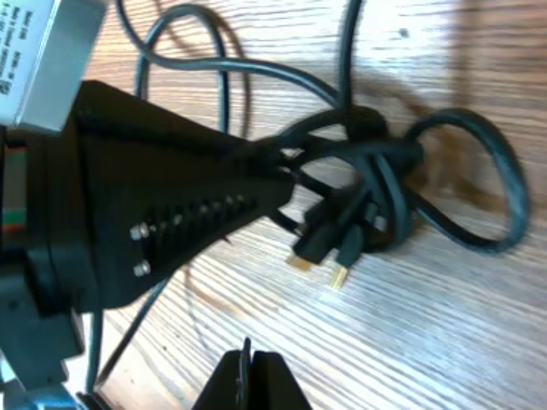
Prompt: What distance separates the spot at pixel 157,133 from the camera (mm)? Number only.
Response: 155

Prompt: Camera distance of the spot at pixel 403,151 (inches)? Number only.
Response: 6

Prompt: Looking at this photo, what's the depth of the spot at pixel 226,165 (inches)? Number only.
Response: 6

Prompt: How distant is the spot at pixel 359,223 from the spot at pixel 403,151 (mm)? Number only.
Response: 36

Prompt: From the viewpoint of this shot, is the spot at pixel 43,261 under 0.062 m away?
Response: Nope.

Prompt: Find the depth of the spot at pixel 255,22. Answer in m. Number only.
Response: 0.23

